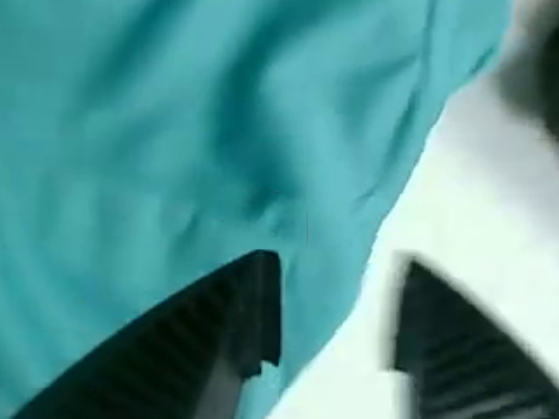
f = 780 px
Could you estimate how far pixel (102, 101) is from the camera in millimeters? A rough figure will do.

224 mm

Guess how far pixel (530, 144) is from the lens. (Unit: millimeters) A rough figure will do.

255 mm

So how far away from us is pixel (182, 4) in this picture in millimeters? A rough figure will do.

230 mm

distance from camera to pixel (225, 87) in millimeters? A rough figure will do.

232 mm

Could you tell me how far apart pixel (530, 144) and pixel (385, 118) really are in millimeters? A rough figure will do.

52 mm

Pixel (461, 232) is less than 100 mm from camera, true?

no

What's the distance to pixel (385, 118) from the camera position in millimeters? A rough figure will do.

243 mm

